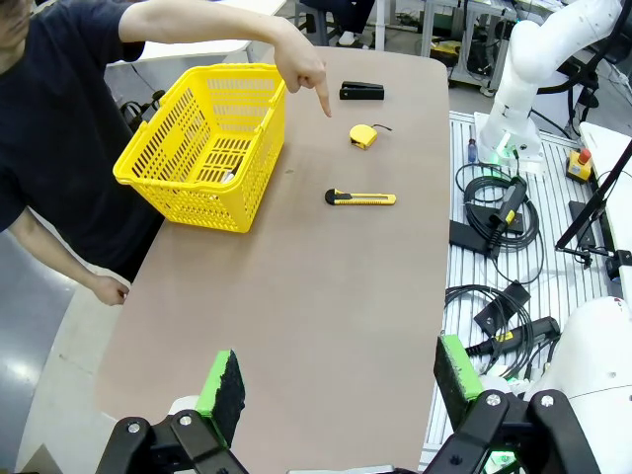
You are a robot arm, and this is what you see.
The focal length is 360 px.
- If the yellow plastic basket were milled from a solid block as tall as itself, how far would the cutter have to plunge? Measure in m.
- 0.186 m.
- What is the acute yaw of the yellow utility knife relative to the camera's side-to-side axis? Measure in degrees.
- 7°.
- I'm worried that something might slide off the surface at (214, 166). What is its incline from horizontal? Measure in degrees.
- 1°.
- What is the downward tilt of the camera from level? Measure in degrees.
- 58°.
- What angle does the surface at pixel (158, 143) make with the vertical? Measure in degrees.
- 8°.
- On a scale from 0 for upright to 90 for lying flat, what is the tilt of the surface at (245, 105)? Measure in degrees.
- 1°.
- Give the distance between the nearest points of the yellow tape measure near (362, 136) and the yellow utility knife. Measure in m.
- 0.134 m.
